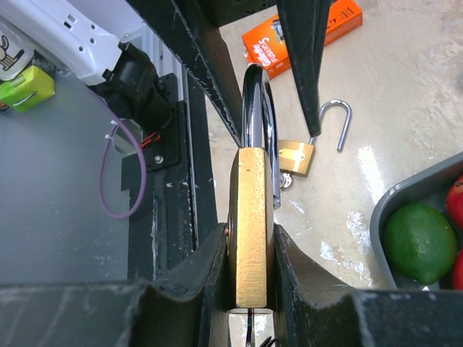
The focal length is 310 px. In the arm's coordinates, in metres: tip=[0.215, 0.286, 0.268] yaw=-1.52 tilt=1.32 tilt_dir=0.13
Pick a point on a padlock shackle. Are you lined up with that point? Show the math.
Padlock shackle: at (258, 110)
Spot straight below the gripper: (321, 290)
Gap right in the picture ~ 0.018 m (measured parallel to the ground, though from here the point appears left of the landing spot)
Gap up in the picture ~ 0.035 m
Picture right, in the arm's axes = (cos(yaw), sin(yaw)) = (cos(-1.52), sin(-1.52)) = (0.051, -0.999)
Picture up, in the arm's axes = (-sin(yaw), cos(yaw)) = (0.999, 0.051)
Move = gap right * picture right + gap up * picture up = 0.018 * (0.051, -0.999) + 0.035 * (0.999, 0.051) = (0.036, -0.016) m
Target = tip + move = (0.215, 0.286) + (0.036, -0.016) = (0.251, 0.270) m
Distance to move = sqrt(0.036**2 + (-0.016)**2) = 0.039 m
Lined up (within 0.02 m)? 0.039 >= 0.02, so no
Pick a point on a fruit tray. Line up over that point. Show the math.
Fruit tray: at (427, 188)
Spot straight below the gripper: (321, 290)
Gap right in the picture ~ 0.128 m
Gap up in the picture ~ 0.097 m
Picture right, in the arm's axes = (cos(yaw), sin(yaw)) = (cos(-1.52), sin(-1.52)) = (0.051, -0.999)
Picture up, in the arm's axes = (-sin(yaw), cos(yaw)) = (0.999, 0.051)
Move = gap right * picture right + gap up * picture up = 0.128 * (0.051, -0.999) + 0.097 * (0.999, 0.051) = (0.103, -0.123) m
Target = tip + move = (0.215, 0.286) + (0.103, -0.123) = (0.318, 0.163) m
Distance to move = sqrt(0.103**2 + (-0.123)**2) = 0.160 m
Lined up to begin with (within 0.02 m)? 0.160 >= 0.02, so no
